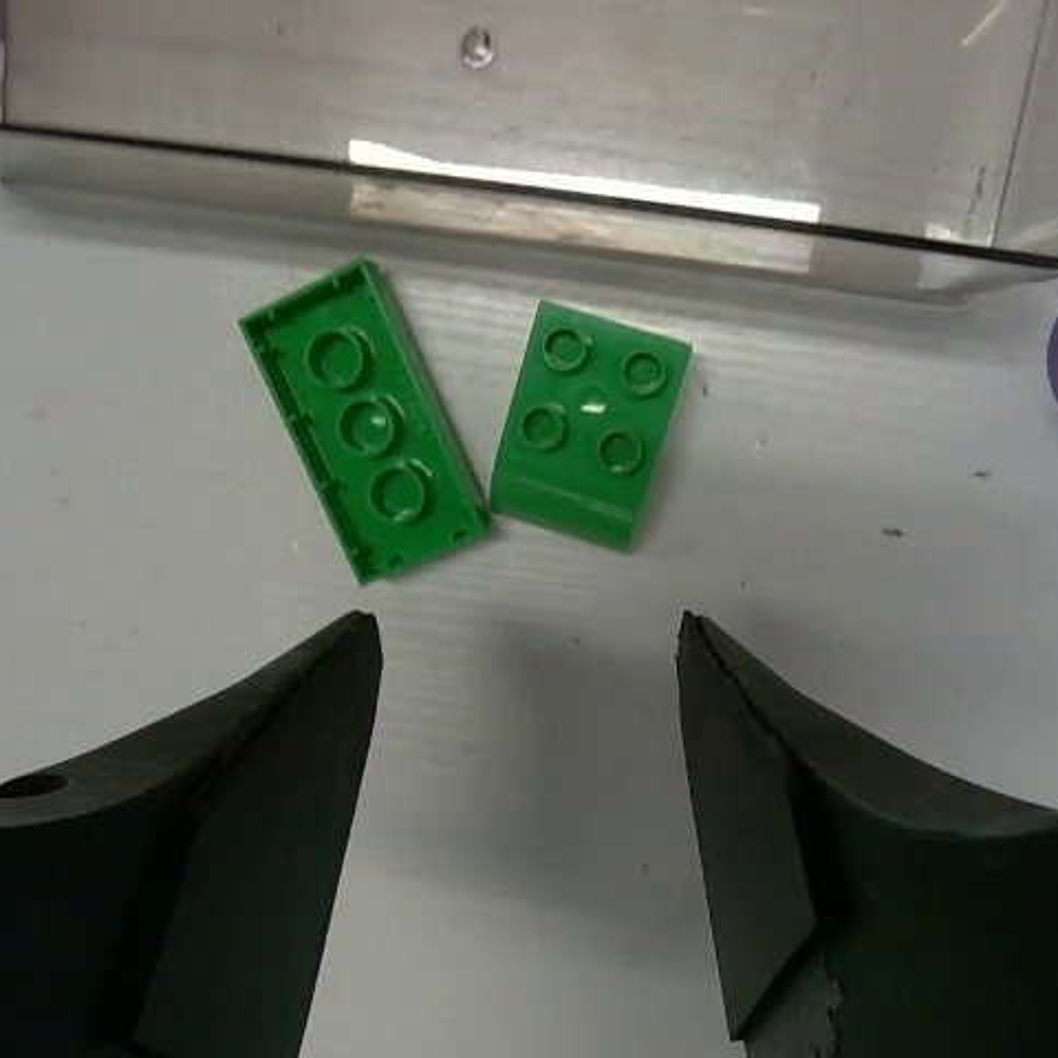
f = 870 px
[INFO] the green lego at (333, 347) width (real): 3.3 cm.
[INFO] the green lego at (333, 347) max extent: 6.4 cm.
[INFO] the green lego at (333, 347) depth value: 18.8 cm.
